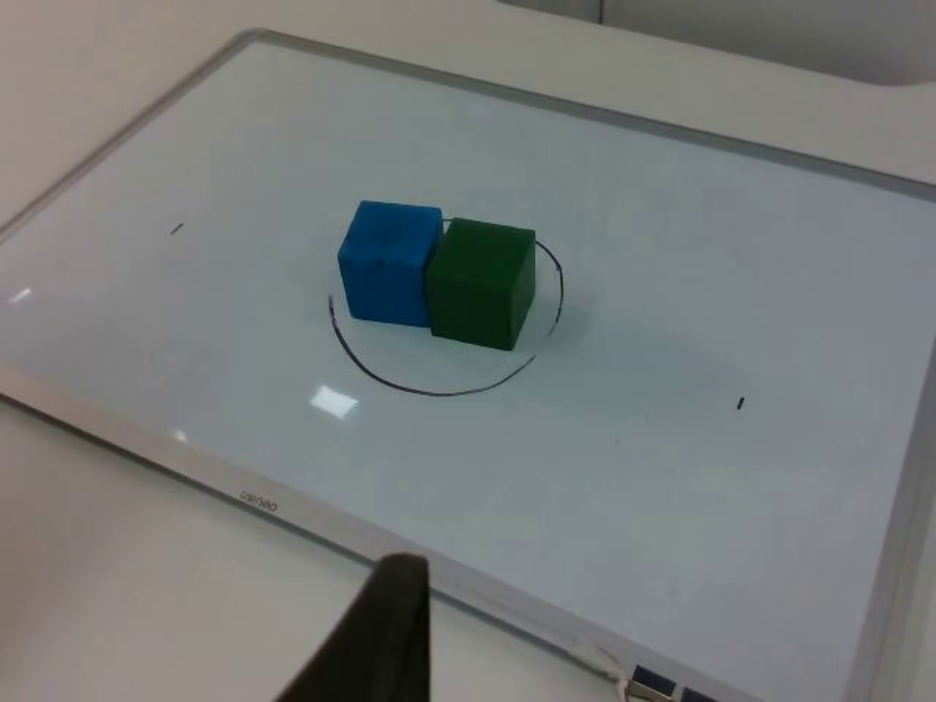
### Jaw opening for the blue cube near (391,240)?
50 millimeters

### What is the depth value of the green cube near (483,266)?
477 millimeters

